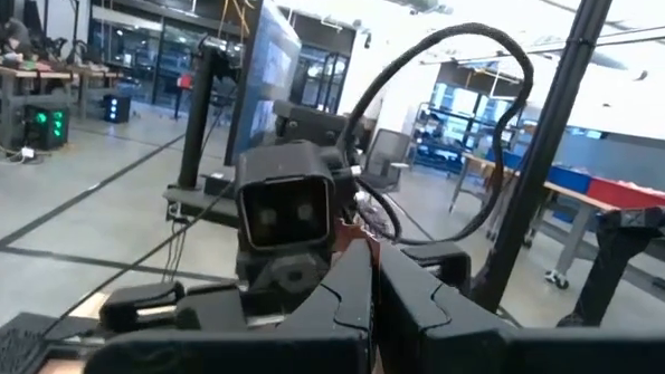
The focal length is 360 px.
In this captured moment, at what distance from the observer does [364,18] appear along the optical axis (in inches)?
198.51

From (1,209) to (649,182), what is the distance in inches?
237.11

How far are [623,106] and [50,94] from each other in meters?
6.885

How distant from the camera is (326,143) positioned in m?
0.253

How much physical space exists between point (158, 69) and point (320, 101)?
7.981 feet

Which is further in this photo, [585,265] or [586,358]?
[585,265]

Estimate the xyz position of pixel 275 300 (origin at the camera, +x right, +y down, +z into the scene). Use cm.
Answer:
(-2.9, 5.7, 18.1)

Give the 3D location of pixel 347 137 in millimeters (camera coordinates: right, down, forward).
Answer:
(10, -33, 247)

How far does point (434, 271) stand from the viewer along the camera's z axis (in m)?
0.192

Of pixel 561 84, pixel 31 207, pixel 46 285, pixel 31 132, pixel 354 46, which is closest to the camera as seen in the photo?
pixel 561 84

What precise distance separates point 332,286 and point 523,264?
15.160ft

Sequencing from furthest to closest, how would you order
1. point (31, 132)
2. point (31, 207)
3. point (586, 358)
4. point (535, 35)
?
1. point (535, 35)
2. point (31, 132)
3. point (31, 207)
4. point (586, 358)

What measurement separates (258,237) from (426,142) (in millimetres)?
5517

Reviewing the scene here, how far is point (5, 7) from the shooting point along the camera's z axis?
145.86 inches

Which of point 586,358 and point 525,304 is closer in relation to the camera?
point 586,358

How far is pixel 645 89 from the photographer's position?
4.129 meters

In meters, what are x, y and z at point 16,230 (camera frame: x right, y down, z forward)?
(-2.112, 0.291, 2.385)

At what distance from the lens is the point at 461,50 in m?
5.092

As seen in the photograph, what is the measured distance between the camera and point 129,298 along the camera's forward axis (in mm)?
166

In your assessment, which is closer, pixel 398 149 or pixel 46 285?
pixel 46 285

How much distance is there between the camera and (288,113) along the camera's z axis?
25.5 cm

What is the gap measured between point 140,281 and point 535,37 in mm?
4839

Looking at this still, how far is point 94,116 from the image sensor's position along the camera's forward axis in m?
5.295
